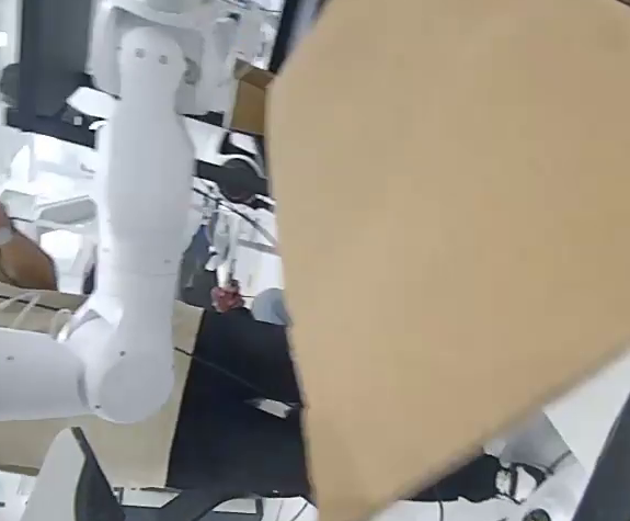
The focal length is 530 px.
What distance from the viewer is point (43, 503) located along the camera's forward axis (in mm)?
92

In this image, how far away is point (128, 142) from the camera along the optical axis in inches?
19.77

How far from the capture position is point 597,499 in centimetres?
7.9

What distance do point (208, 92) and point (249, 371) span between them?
0.67 m

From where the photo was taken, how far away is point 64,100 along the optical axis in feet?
2.71

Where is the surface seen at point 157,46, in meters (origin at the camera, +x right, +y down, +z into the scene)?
(-0.129, -0.169, 0.486)

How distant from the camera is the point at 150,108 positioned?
19.69 inches

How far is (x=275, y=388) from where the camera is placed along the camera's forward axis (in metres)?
1.11

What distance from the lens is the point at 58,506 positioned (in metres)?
0.09

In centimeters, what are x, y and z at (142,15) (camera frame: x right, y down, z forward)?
(-13.6, -18.7, 47.3)

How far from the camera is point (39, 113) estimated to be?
0.75 m

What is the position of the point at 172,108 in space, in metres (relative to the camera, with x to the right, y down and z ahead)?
(-0.124, -0.126, 0.509)

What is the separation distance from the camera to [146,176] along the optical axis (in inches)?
20.16
